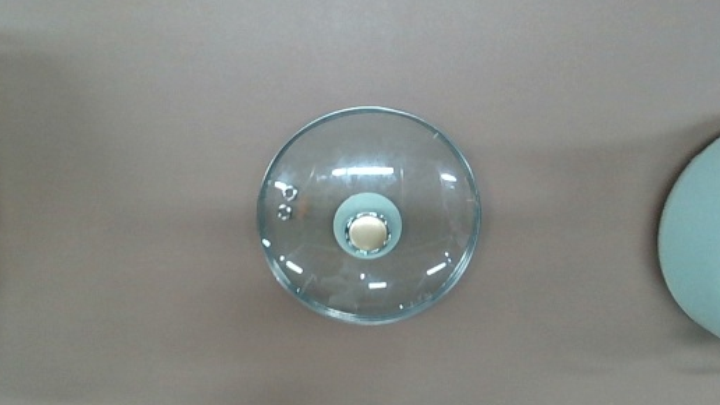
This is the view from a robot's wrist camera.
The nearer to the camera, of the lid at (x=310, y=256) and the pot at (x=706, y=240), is the pot.
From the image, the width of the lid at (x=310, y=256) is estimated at 237 mm.
